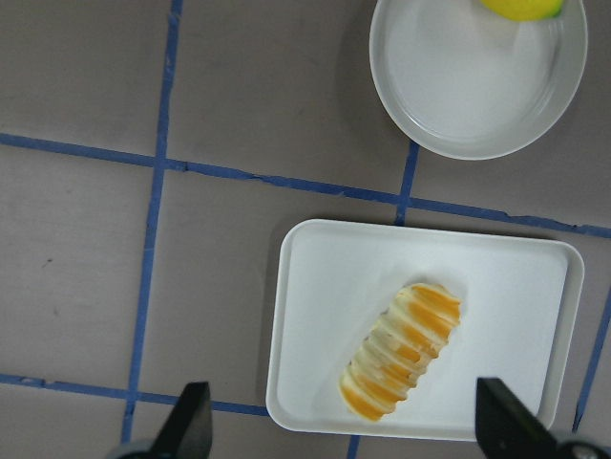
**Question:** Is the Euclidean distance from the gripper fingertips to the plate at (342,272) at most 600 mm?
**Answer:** yes

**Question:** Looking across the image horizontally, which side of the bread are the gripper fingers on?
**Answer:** left

